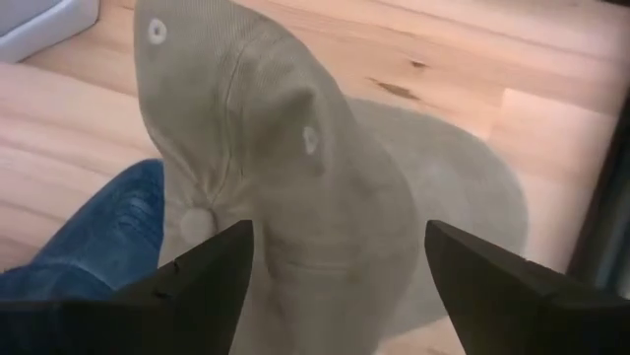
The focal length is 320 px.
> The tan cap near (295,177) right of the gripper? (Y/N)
N.
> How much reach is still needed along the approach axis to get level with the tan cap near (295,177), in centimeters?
1.0 cm.
